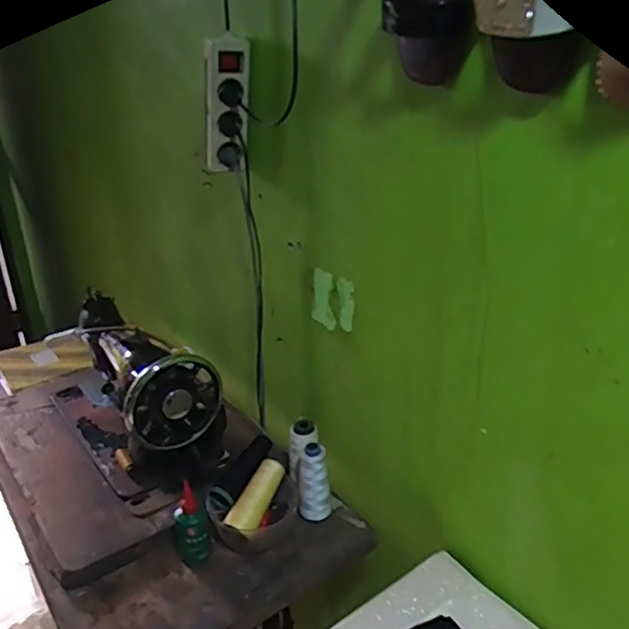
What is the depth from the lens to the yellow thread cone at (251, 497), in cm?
81.7
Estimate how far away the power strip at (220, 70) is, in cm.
87.1
